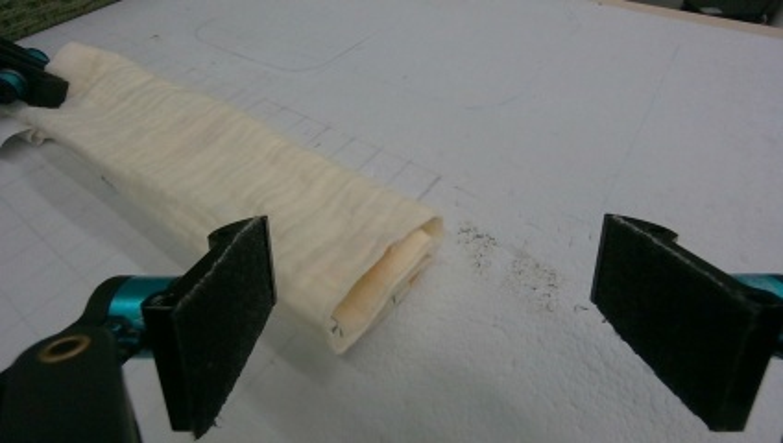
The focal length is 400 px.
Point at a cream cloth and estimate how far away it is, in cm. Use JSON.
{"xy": [191, 159], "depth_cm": 19.7}
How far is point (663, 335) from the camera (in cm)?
7.7
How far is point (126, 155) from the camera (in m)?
0.201
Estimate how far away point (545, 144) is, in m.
0.221
